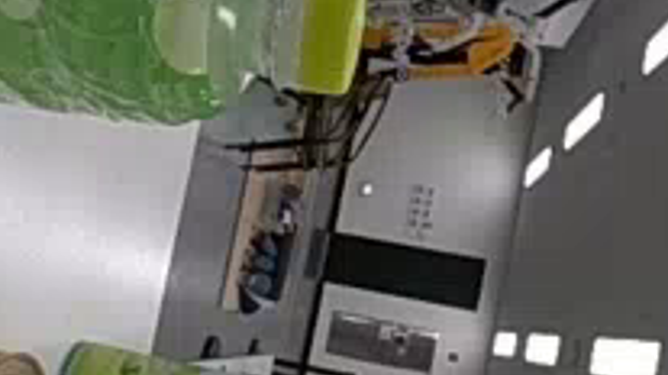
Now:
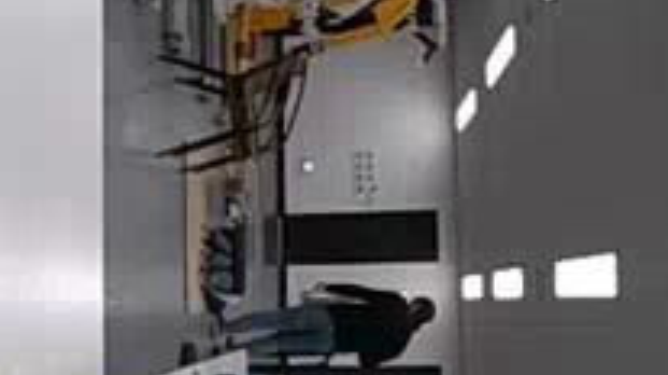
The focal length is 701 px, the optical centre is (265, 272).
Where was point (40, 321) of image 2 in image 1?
[108, 283]
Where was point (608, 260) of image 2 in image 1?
[651, 347]
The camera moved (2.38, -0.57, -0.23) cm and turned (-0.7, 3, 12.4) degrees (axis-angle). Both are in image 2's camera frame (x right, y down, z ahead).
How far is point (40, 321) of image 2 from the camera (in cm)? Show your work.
Same point in image 1: (108, 283)
Lens distortion: small
With the camera's turn undone = (108, 283) rotated by (0.7, -3, -12.4) degrees = (75, 312)
Disparity in x = 75 - 40 = 35 px
Pixels from centre = 75 - 265 = -190 px
Depth = (focal length * move right - pixels from centre * move ahead) / disparity = (701 * 2.38 - (-190) * (-0.23)) / 35 = (1668.38 - 43.7) / 35 = 1624.68 / 35 = 46.4 cm
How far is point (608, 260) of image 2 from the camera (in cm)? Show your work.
Same point in image 1: (651, 347)
Lens distortion: small
With the camera's turn undone = (651, 347) rotated by (0.7, -3, -12.4) degrees = (610, 258)
Disparity in x = 610 - 608 = 2 px, too small to triangulate
Depth by eye ~ 460.4 cm
